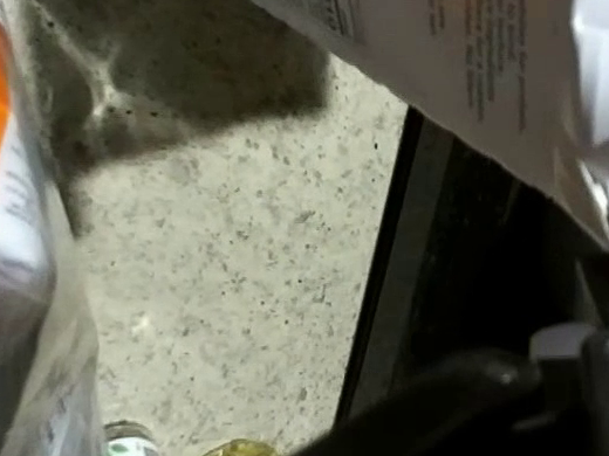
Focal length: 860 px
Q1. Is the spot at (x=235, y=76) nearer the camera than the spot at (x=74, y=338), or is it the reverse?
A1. the spot at (x=74, y=338)

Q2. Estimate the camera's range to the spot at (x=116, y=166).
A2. 46.2 cm

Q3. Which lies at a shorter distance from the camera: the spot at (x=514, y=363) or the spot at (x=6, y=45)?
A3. the spot at (x=514, y=363)

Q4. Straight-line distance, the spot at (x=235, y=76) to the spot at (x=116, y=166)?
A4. 7.6 cm

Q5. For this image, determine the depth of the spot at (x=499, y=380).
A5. 11.5 cm

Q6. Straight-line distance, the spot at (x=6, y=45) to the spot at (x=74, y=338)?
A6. 10.5 cm

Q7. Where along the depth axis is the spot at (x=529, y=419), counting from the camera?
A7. 11.6 cm

